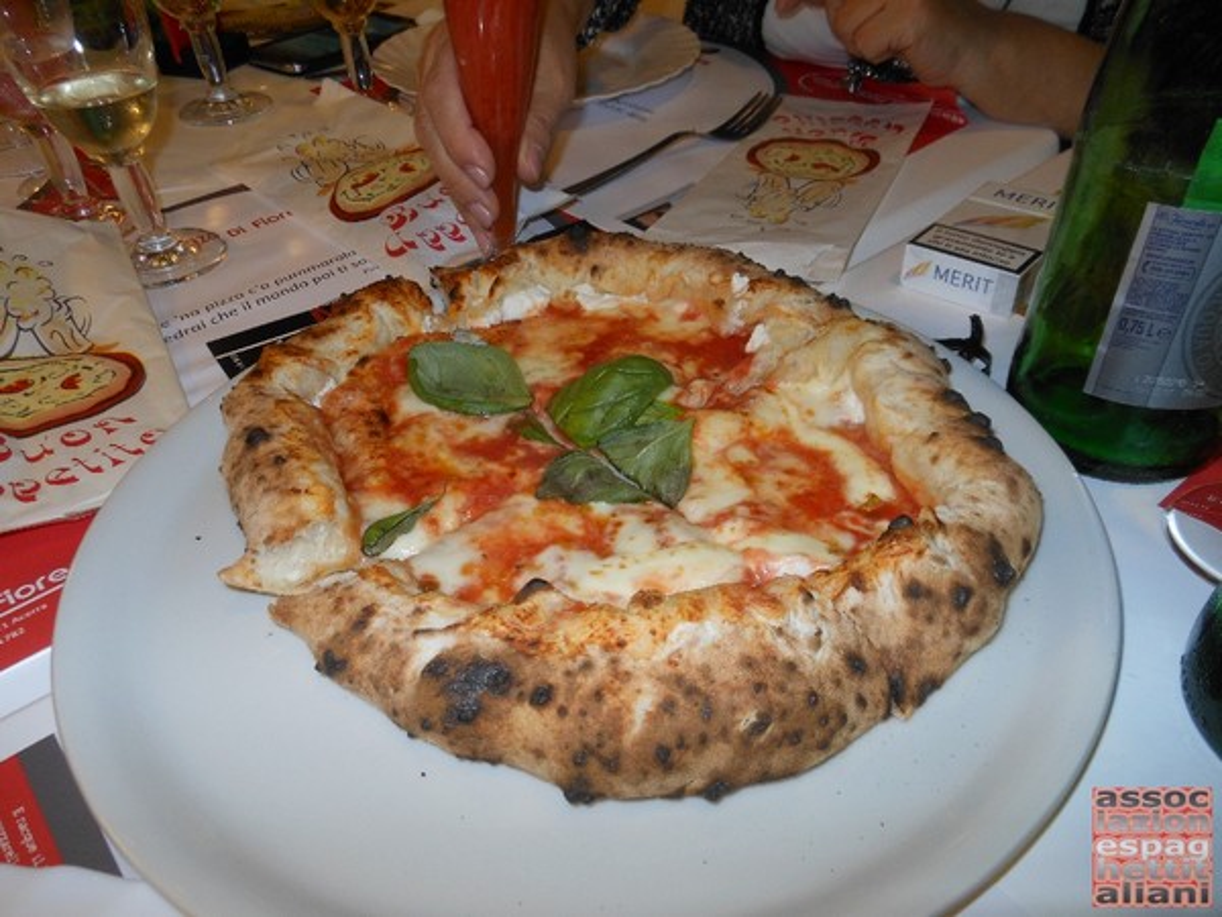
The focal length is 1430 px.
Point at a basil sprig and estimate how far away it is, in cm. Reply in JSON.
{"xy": [579, 414], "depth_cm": 50.7}
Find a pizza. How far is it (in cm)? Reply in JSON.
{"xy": [624, 516], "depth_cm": 47.6}
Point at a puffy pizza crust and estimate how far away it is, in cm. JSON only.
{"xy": [691, 642], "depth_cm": 42.6}
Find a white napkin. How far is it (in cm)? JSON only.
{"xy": [799, 186], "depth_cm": 72.9}
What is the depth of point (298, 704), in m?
0.45
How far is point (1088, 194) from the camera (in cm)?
53.5
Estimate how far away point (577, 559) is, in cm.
46.3
